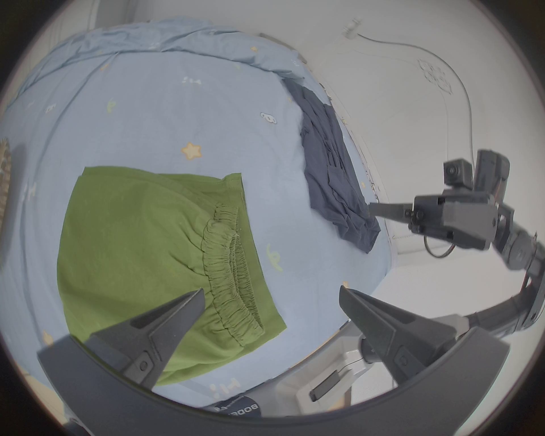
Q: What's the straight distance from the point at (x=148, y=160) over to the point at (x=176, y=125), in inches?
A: 3.7 inches
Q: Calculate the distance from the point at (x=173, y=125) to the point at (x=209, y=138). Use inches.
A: 3.0 inches
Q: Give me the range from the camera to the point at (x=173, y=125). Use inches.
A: 8.4 inches
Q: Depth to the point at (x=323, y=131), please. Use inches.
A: 18.2 inches
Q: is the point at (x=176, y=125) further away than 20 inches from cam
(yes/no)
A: no
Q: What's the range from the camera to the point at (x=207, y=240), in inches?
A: 5.9 inches
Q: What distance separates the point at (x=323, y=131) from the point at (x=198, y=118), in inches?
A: 16.3 inches
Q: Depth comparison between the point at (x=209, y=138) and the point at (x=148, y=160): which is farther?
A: the point at (x=209, y=138)
